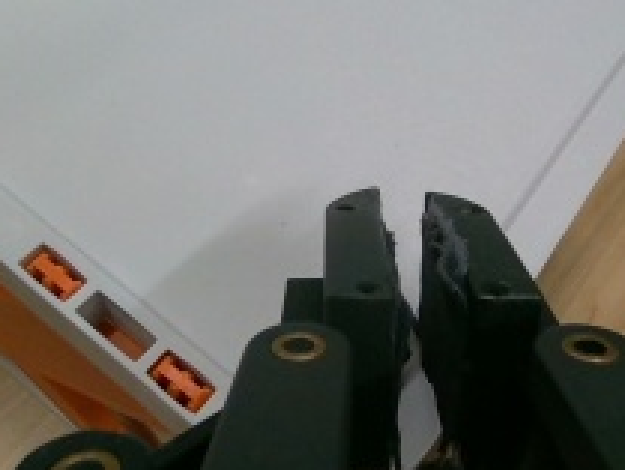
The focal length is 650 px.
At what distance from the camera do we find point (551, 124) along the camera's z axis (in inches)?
4.99

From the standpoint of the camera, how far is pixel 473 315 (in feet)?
0.25

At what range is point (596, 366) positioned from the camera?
0.07m

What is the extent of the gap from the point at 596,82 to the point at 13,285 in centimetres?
12.7

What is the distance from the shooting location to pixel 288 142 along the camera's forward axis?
0.11m

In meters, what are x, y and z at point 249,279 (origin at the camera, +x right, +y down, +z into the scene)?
(-0.009, 0.006, 0.094)

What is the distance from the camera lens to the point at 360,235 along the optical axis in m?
0.09

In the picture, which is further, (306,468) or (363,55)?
(363,55)

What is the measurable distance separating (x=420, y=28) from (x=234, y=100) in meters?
0.05

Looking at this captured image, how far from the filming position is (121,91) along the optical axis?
0.354ft

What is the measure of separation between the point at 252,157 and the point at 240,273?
0.02 m

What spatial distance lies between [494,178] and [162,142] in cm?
5.7

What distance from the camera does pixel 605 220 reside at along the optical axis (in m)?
0.34

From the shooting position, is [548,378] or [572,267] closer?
[548,378]

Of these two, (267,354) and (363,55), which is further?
(363,55)

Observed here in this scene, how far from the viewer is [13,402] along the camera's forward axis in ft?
0.83

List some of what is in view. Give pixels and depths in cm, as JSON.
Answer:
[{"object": "top shelf", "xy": [154, 61], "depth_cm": 11.4}]

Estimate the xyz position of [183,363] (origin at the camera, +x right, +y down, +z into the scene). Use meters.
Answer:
(-0.017, 0.017, 0.086)
